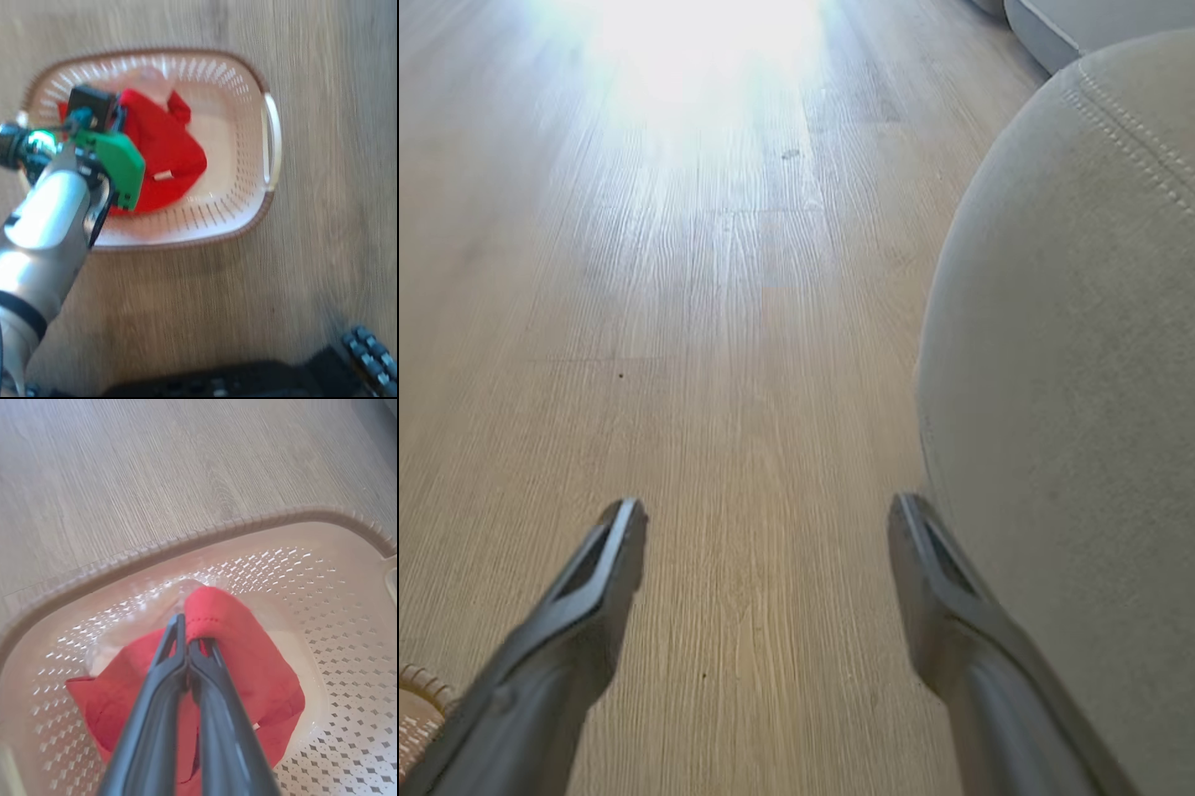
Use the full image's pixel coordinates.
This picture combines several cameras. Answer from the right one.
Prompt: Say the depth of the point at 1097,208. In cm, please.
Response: 25.0 cm

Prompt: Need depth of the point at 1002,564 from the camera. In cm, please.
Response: 30.0 cm

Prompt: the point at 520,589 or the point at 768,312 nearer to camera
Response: The point at 520,589

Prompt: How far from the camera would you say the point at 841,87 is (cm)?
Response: 116.8 cm

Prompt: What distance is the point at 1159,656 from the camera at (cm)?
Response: 19.4 cm

